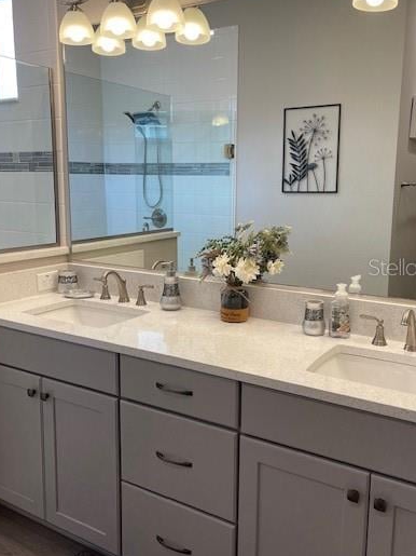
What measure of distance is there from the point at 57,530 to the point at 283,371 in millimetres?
1237

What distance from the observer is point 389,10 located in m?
1.61

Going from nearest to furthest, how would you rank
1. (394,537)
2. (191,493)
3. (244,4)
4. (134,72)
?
1. (394,537)
2. (191,493)
3. (244,4)
4. (134,72)

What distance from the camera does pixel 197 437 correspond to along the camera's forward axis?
1543mm

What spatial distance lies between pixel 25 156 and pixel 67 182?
0.26 metres

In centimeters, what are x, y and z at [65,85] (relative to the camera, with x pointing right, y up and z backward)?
(-68, 92, -243)

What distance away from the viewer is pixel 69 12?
220 cm

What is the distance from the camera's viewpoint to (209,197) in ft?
6.88

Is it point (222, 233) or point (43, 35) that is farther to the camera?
point (43, 35)

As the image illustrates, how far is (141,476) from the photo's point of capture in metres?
1.69

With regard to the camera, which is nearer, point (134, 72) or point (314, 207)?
point (314, 207)

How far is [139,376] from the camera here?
1645mm

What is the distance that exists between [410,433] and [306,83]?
1.20 m

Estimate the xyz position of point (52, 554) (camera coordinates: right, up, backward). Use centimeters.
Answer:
(-60, -106, -200)

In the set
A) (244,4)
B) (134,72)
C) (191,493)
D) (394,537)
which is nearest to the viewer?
(394,537)

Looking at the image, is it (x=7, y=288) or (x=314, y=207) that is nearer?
(x=314, y=207)

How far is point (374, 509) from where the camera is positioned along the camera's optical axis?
1270 mm

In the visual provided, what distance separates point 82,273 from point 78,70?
96 cm

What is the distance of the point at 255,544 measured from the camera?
148cm

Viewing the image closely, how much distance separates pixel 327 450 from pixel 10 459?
1.37 meters

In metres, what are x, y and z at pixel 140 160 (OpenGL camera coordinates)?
(-0.31, 0.54, -2.33)

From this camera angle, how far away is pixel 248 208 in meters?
1.99

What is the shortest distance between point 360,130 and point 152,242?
3.39ft
